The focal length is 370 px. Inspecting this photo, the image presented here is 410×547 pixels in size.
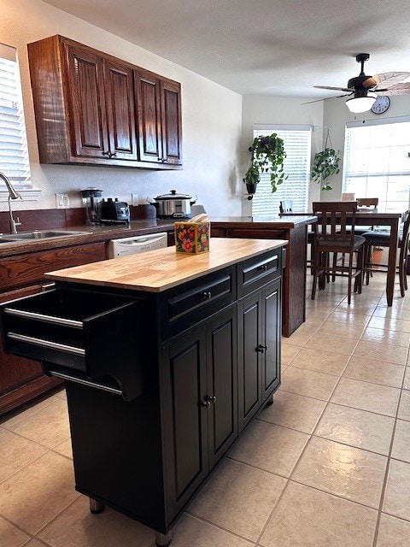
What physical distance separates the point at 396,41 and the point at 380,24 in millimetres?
500

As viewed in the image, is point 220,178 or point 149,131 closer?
point 149,131

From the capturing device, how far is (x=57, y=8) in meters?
2.73

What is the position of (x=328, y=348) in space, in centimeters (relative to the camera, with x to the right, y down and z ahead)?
(95, 58, 288)

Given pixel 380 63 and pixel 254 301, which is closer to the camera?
pixel 254 301

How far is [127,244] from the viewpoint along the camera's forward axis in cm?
257

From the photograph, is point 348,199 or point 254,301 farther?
point 348,199

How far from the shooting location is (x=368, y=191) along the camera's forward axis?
5.73m

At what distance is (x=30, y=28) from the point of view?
8.42 ft

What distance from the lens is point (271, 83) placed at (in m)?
4.80

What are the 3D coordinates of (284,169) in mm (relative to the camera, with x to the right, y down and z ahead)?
(1235, -1605, 5777)

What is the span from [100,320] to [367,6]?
127 inches

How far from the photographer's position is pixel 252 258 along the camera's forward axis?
5.59ft

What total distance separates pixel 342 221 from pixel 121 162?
7.43ft

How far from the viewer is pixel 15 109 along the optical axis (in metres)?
2.56

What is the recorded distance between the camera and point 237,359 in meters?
1.60

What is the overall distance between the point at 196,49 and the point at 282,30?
847 mm

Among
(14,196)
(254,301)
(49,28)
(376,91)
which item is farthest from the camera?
(376,91)

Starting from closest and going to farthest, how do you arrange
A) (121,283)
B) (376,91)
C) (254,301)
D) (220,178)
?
(121,283) < (254,301) < (376,91) < (220,178)

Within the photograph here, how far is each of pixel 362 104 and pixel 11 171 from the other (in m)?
3.39

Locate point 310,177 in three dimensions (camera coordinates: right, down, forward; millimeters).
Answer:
(1656, -1508, 5863)

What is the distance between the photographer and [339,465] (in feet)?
5.38

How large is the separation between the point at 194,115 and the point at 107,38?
139 centimetres
